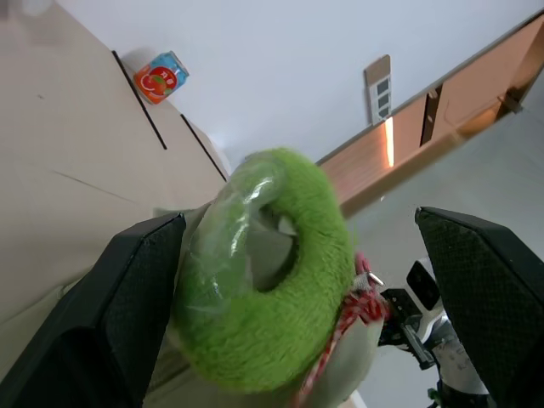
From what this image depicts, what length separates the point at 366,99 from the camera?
110.0cm

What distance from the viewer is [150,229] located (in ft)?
0.257

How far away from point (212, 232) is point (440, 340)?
39.1 cm

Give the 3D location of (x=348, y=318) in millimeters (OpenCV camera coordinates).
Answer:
(22, 33, 98)

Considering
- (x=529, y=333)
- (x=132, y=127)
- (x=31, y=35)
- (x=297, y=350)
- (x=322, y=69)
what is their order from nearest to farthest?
(x=529, y=333) < (x=297, y=350) < (x=31, y=35) < (x=132, y=127) < (x=322, y=69)

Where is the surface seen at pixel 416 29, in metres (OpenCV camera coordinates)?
(0.396, -0.492, 0.924)

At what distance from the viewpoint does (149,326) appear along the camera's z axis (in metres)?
0.071

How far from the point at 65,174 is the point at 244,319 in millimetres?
261

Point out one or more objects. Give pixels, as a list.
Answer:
- plush ring (264,272)

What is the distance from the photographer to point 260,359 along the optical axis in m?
0.079

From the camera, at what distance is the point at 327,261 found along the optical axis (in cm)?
9.6

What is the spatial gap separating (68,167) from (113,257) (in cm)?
26.5

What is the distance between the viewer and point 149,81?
570 mm

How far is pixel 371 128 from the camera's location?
50.07 inches

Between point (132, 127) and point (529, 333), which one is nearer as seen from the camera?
point (529, 333)

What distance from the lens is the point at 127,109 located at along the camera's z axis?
483 millimetres

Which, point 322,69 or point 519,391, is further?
point 322,69

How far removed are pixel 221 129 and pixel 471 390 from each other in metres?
0.757
